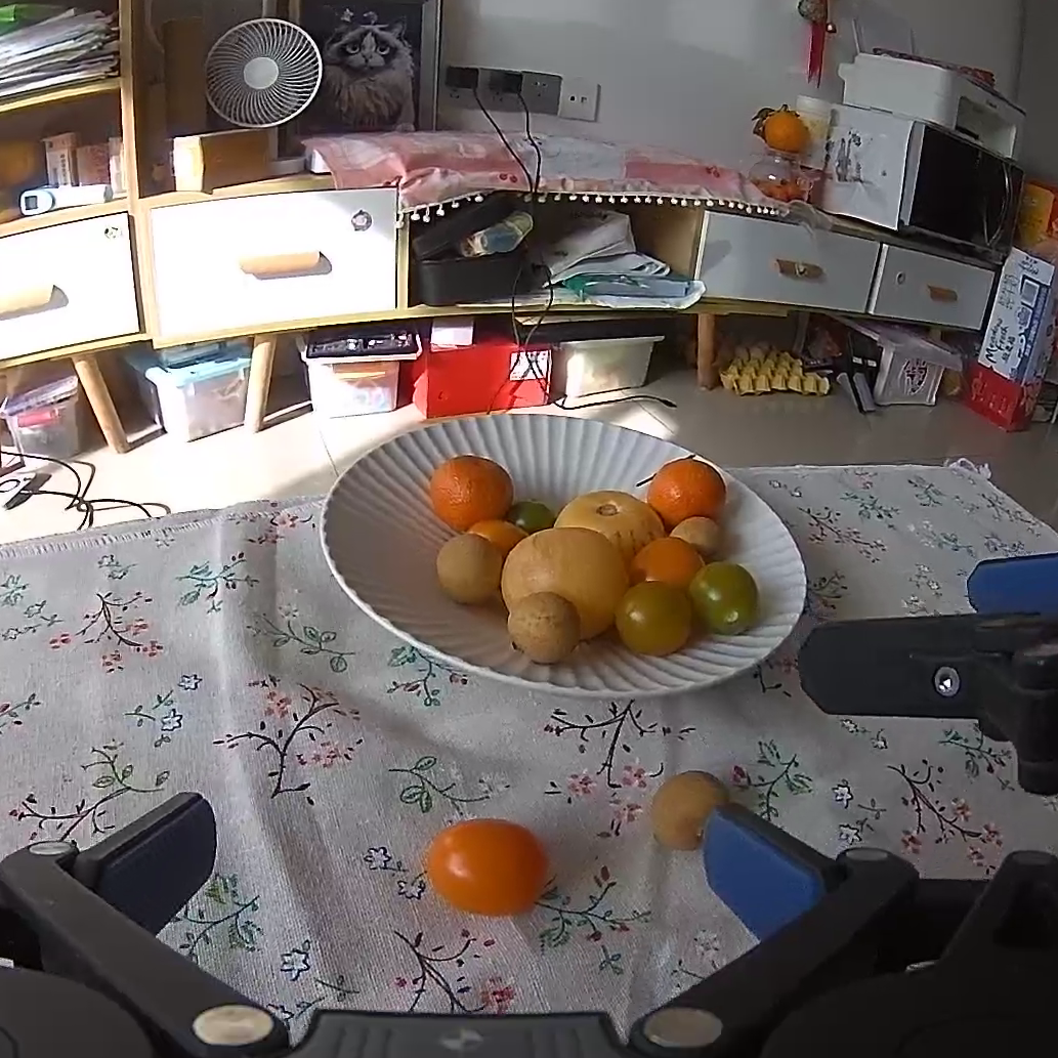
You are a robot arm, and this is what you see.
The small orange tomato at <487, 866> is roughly 3.7 centimeters across.
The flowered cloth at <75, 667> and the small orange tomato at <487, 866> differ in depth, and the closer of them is the small orange tomato.
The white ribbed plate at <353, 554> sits 30.4 centimeters from the camera.
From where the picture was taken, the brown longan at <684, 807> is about 23.4 centimeters away.
